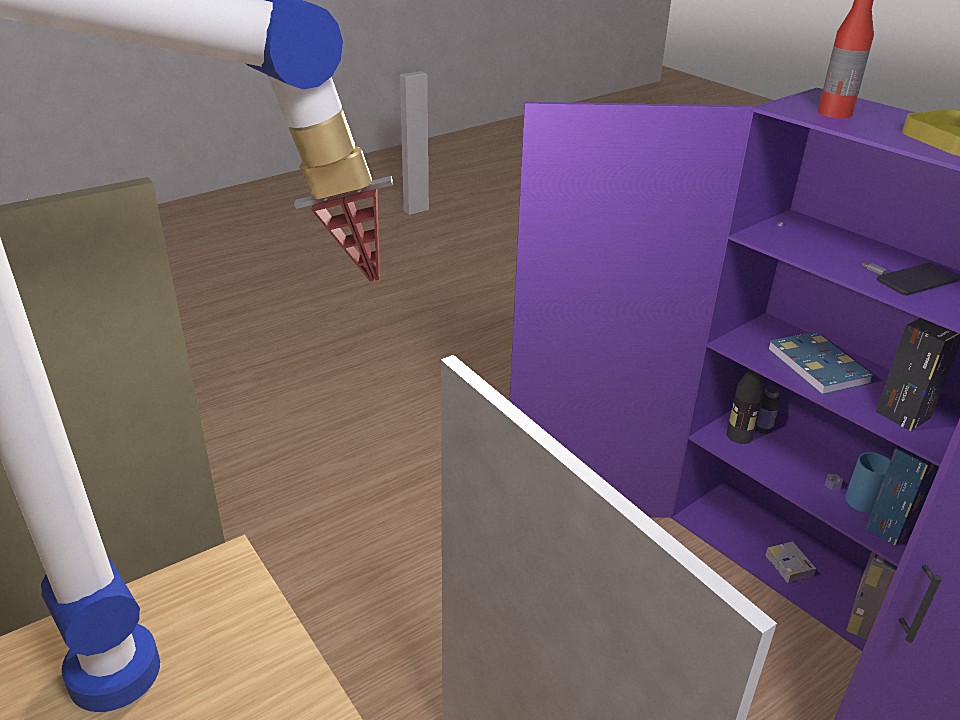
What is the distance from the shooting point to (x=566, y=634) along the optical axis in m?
1.079

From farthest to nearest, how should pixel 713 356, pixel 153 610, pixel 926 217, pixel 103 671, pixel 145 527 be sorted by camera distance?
pixel 713 356, pixel 926 217, pixel 145 527, pixel 153 610, pixel 103 671

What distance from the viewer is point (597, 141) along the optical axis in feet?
5.161

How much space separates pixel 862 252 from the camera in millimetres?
1630

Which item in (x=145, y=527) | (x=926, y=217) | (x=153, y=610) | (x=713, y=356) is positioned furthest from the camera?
(x=713, y=356)

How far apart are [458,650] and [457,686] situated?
0.322 feet

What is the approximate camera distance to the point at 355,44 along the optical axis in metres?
3.947

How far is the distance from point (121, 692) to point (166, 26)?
0.631 meters

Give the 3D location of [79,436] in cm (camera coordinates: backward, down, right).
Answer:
(-104.0, 9.4, -49.3)

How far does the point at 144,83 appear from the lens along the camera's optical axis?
3.404 metres

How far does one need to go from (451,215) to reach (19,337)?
3051 mm

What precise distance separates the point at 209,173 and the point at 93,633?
3.259m

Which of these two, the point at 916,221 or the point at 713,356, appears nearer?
the point at 916,221

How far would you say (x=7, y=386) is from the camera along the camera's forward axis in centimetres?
65.4

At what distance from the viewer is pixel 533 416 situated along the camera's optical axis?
6.309 feet

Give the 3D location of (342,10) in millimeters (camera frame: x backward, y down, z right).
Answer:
(-3829, -1585, -624)

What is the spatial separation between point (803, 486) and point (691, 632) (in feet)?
3.539

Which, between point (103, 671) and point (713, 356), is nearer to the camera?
point (103, 671)

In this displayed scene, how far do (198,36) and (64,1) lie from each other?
10.1 centimetres

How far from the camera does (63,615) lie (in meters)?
0.786

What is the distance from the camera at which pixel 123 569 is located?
1172 millimetres

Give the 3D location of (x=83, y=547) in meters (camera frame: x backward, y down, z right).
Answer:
(-0.763, 0.170, -0.358)

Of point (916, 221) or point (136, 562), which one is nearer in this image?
point (136, 562)
